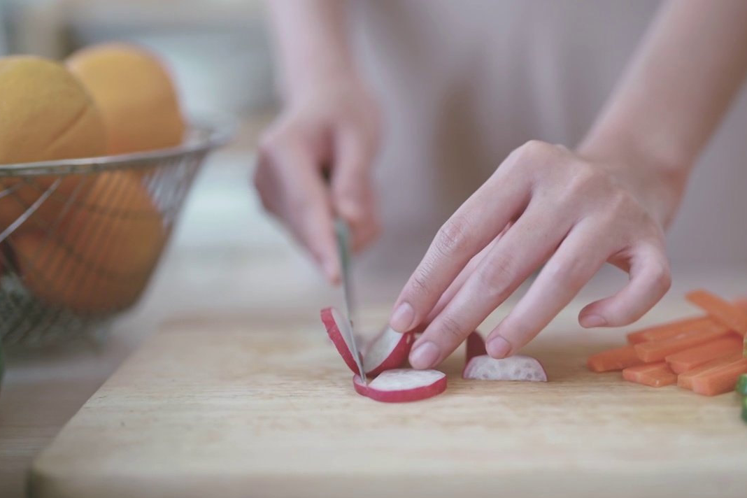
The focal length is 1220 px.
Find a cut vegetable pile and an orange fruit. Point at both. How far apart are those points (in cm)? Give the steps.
Cut vegetable pile: pixel (727, 346), depth ~ 52.5 cm
Orange fruit: pixel (96, 248), depth ~ 54.1 cm
Difference across the image ~ 28.0 cm
Depth difference = 54.1 - 52.5 = 1.6 cm
Total distance = sqrt(difference across the image**2 + depth difference**2) = sqrt(28.0**2 + 1.6**2) = 28.0 cm
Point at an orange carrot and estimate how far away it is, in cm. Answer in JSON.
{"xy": [732, 375], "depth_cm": 49.4}
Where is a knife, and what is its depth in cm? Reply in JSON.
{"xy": [345, 283], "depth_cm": 57.1}
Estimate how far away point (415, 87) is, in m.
0.788
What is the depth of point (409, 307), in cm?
49.5
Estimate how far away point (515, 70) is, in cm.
76.1
